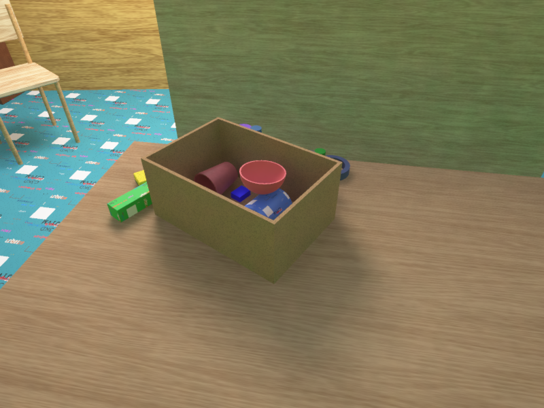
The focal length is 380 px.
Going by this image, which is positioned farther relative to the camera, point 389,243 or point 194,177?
point 194,177

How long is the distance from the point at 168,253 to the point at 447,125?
1128mm

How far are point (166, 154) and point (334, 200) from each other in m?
0.421

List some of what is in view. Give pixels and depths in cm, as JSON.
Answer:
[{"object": "cup", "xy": [217, 177], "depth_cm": 97.7}, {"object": "block", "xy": [241, 194], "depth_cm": 101.2}, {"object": "bowl", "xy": [262, 176], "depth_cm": 93.4}]

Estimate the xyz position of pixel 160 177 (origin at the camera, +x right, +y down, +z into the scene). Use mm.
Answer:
(-252, -59, 861)

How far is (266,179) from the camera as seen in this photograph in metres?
0.932

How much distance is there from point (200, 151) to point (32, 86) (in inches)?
73.47

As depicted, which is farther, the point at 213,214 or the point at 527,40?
the point at 527,40

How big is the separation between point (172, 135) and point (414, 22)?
1909 mm

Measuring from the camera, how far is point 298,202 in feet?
2.444

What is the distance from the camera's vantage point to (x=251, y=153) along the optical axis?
39.94 inches

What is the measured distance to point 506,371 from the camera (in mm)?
655

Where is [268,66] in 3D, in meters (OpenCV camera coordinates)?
(-0.014, -0.505, 1.401)

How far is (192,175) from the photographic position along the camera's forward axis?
1028 millimetres

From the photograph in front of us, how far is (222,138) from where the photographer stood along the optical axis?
41.63 inches

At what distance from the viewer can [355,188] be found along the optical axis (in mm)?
1067

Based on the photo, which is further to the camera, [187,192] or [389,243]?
[389,243]

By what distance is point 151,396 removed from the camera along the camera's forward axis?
0.623 meters
